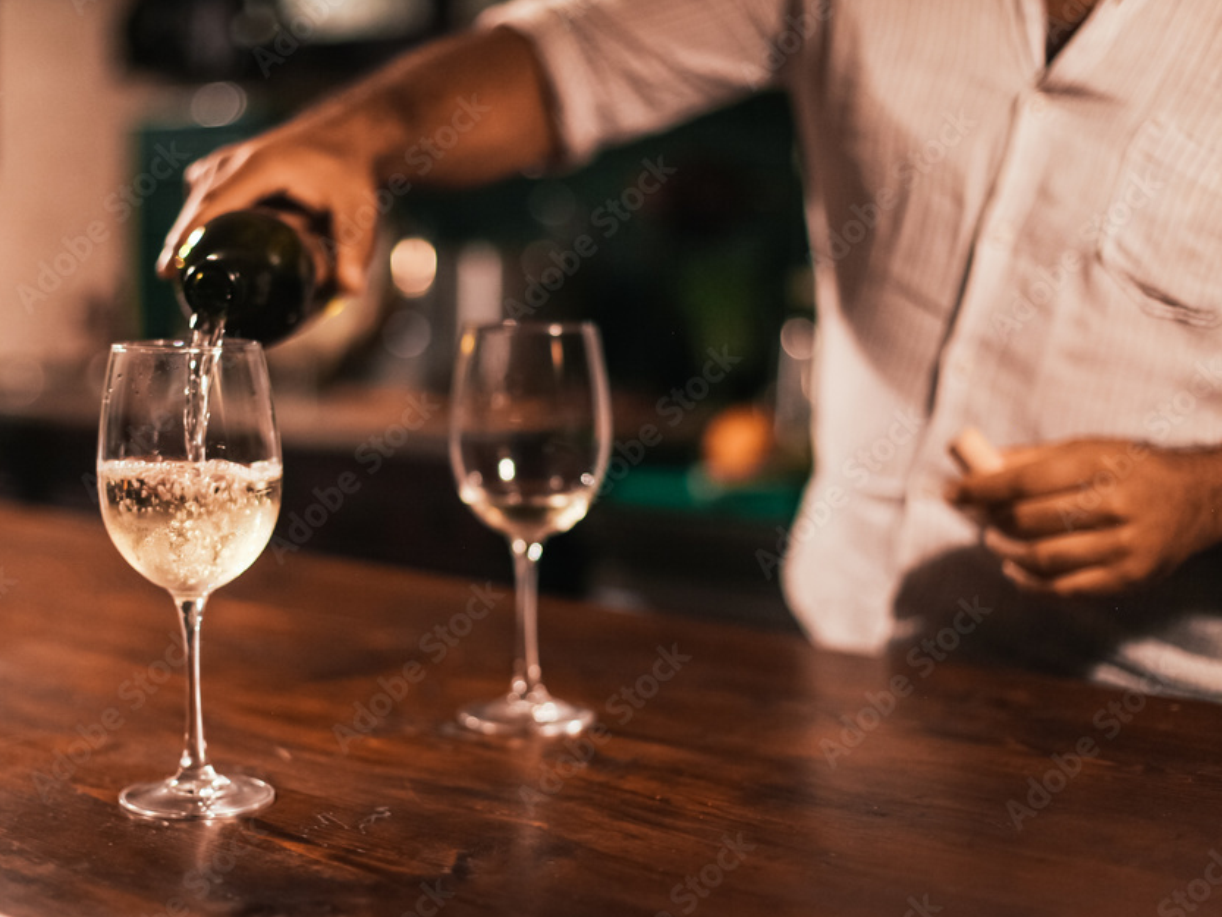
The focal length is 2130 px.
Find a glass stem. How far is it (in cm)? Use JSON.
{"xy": [194, 691], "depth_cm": 104.7}
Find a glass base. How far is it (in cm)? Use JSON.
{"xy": [198, 797], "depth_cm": 102.7}
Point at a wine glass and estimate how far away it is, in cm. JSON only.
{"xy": [189, 517], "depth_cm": 103.5}
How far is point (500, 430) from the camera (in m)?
1.216
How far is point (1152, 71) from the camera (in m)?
1.420
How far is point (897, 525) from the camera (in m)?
1.555
